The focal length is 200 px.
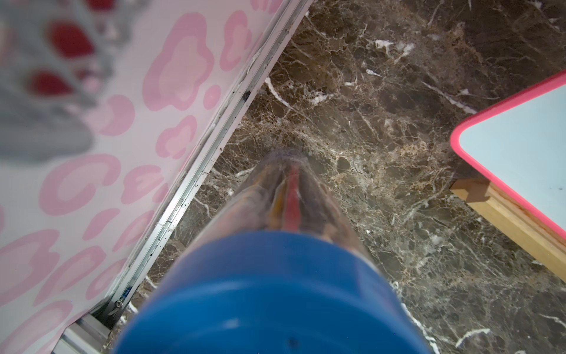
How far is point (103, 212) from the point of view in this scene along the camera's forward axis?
0.204 m

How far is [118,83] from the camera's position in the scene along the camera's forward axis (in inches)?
5.70

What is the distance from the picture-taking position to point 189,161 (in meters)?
0.251

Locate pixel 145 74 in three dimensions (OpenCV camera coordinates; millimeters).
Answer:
(-105, -77, 160)

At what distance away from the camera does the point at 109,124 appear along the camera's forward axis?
157 mm

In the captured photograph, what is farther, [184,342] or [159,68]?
[159,68]

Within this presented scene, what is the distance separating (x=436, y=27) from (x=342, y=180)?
0.189 m

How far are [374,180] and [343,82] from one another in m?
0.113

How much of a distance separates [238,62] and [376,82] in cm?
16.3

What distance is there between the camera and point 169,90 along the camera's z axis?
0.621 feet

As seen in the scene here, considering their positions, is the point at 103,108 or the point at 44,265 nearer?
the point at 103,108

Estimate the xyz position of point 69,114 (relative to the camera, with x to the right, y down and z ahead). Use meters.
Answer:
(-0.136, -0.038, 0.129)

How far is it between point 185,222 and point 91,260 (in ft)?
0.357

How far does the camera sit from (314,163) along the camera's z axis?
0.237 m

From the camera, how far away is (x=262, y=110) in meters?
0.239

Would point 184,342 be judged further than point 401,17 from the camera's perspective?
No

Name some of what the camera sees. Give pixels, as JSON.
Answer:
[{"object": "blue lid", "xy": [270, 294]}]

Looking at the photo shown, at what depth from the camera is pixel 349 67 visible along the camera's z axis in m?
0.229
